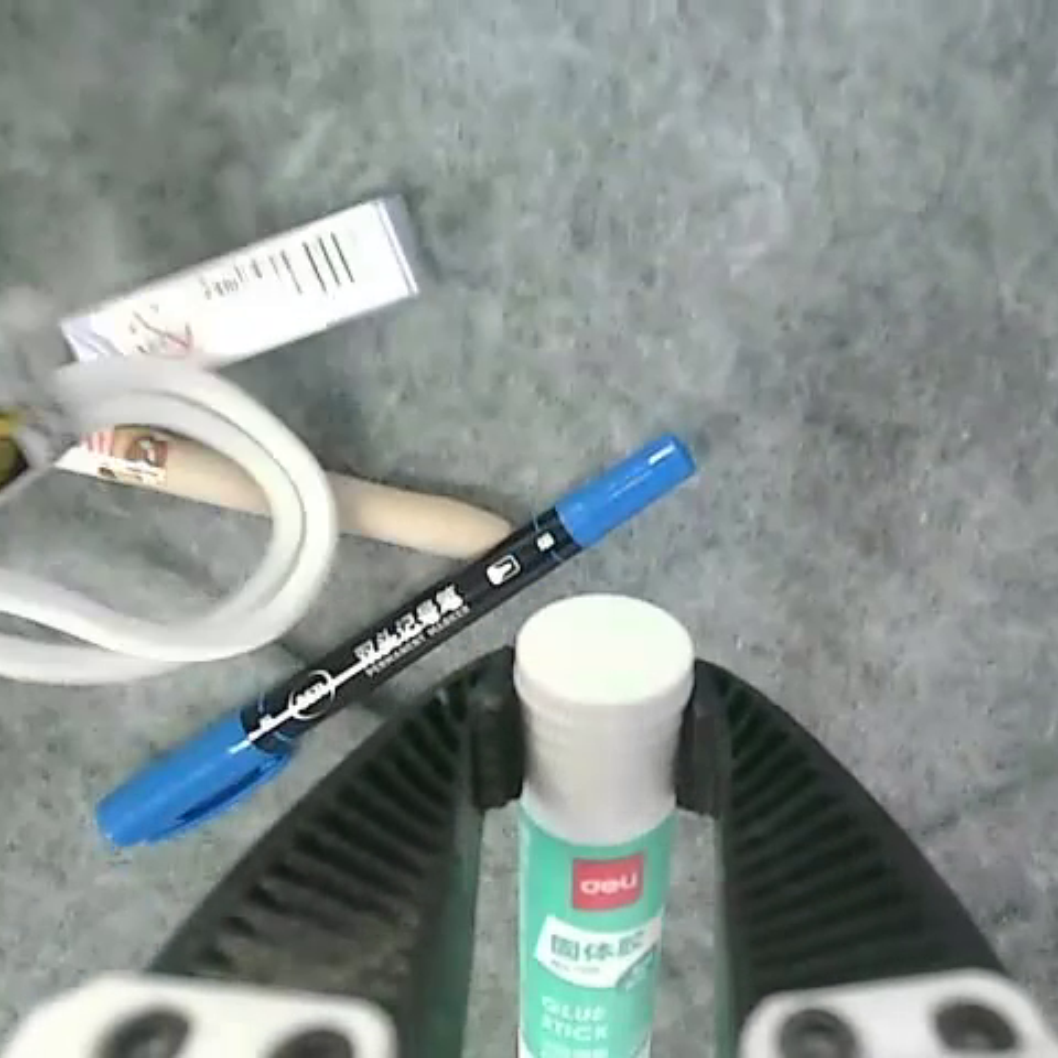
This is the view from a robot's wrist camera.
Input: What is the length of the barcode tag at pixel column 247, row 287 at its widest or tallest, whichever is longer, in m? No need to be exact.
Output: 0.06
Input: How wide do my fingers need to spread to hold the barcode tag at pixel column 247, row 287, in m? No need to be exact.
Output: 0.02
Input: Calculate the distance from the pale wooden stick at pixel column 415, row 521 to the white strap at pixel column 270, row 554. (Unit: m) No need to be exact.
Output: 0.03
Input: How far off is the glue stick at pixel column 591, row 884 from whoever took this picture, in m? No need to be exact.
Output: 0.13
